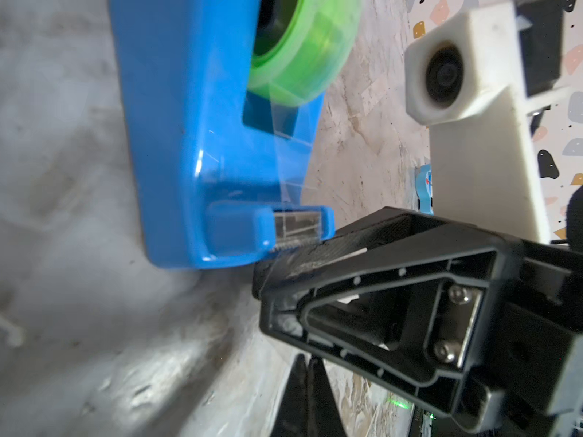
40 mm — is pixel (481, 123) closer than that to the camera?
no
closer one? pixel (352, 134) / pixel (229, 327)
Comparing pixel (352, 134) with pixel (229, 327), the nearer to the camera is pixel (229, 327).
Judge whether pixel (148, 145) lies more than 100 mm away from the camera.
no
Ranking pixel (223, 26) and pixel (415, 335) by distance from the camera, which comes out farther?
Looking at pixel (223, 26) and pixel (415, 335), the one further back is pixel (415, 335).
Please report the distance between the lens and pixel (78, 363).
From the viewpoint of this photo, pixel (78, 363) is 66 mm away.
